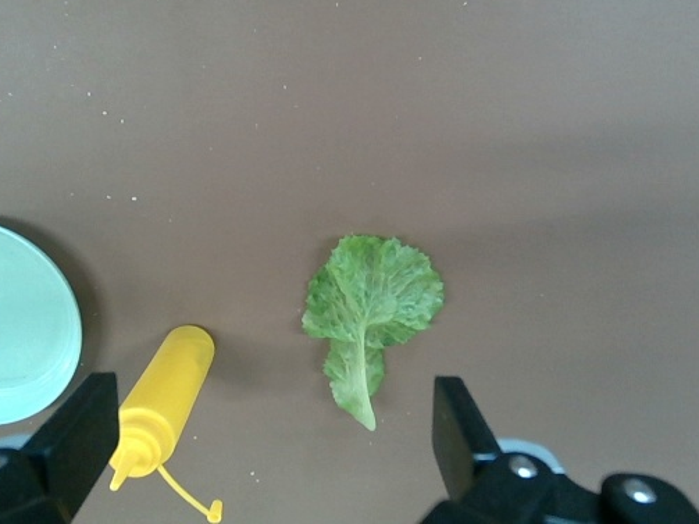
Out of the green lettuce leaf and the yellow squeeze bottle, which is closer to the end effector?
It's the yellow squeeze bottle that's closer.

